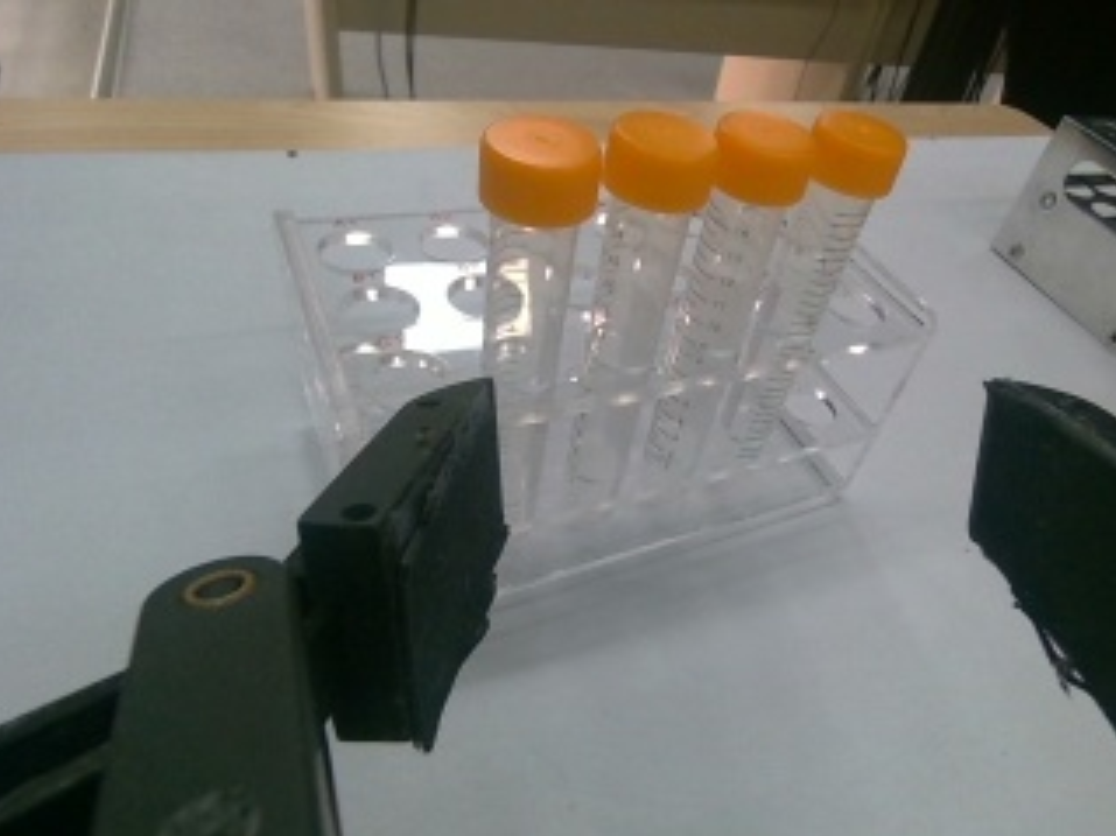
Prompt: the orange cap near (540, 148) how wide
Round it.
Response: 2 centimetres.

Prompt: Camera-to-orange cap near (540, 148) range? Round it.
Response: 13 centimetres.

